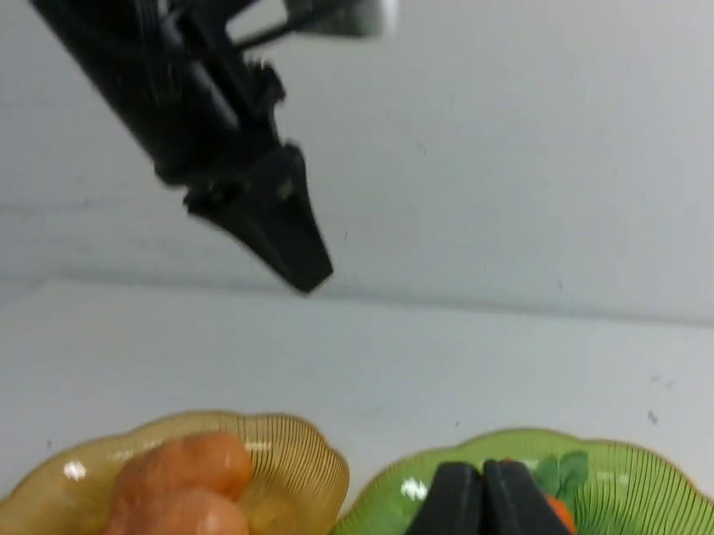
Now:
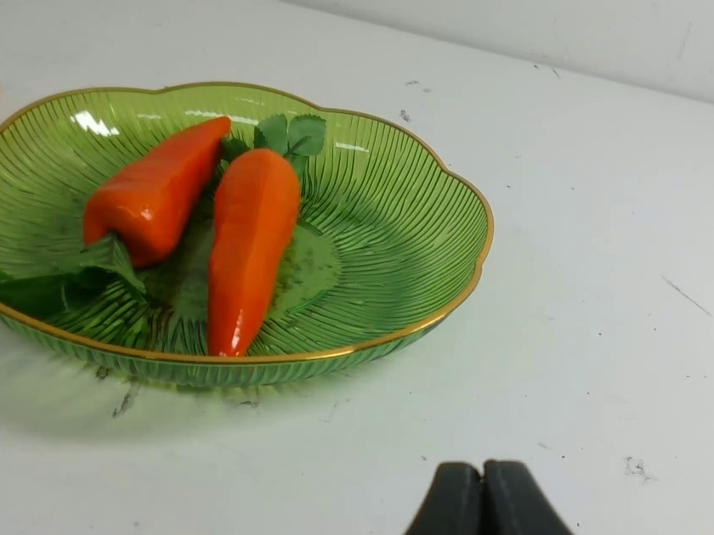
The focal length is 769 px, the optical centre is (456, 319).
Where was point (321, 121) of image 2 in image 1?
[584, 455]
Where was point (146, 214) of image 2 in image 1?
out of view
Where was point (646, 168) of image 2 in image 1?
out of view
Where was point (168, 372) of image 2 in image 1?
out of view
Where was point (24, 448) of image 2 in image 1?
out of view
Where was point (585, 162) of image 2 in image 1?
out of view
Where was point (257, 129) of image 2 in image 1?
[532, 469]
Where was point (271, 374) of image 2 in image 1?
out of view
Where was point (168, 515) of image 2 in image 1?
out of view
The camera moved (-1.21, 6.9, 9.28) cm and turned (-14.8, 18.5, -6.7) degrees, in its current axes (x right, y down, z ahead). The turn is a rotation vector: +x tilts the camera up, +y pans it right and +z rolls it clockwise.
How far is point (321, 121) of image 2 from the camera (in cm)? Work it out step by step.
Match in image 1: (584, 455)
Lens distortion: small
With the camera's turn undone = (584, 455) rotated by (14.8, -18.5, 6.7) degrees = (328, 253)
Shift in y = 253 - 121 = 132 px
Pixels from centre = 253 - 319 = -66 px
Depth = (focal length · move down - pixels from centre · move ahead) / shift = (769 · 6.9 - (-66) · 9.28) / 132 = (5306.1 - (-612.48)) / 132 = 5918.58 / 132 = 44.8 cm
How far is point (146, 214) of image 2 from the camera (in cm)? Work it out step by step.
Match in image 1: out of view, so can't triangulate
Estimated depth ≈ 34.6 cm
